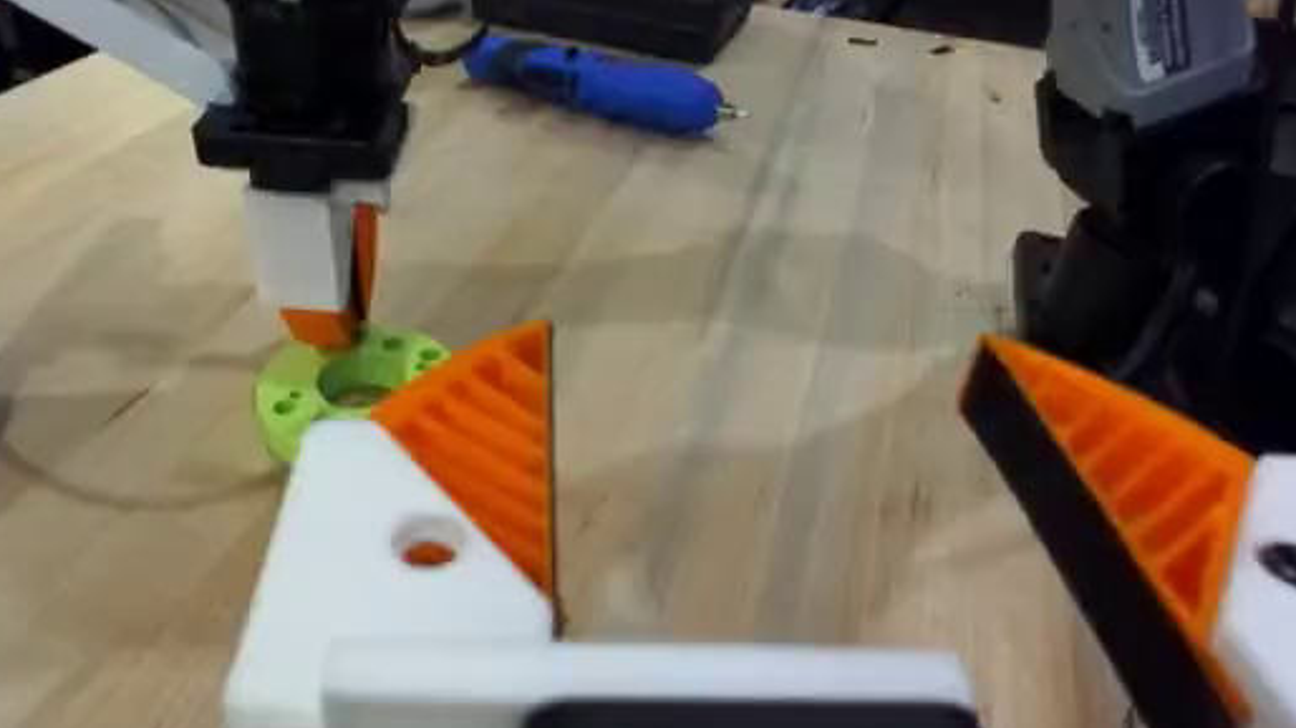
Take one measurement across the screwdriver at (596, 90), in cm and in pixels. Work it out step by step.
Real span ~ 4.5 cm
Edge pixels: (591, 114), (606, 53)
Apparent span = sqrt((606 - 591)**2 + (114 - 53)**2) = 63 px
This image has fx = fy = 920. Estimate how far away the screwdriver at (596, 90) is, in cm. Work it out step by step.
Distance from the camera = focal length * real span / apparent span = 920 * 4.5 / 63 = 65.7 cm
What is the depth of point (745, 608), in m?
0.341
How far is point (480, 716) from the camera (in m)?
0.101
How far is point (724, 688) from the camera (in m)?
0.100
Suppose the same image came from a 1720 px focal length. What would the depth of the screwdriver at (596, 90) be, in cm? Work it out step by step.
Distance from the camera = focal length * real span / apparent span = 1720 * 4.5 / 63 = 122.9 cm
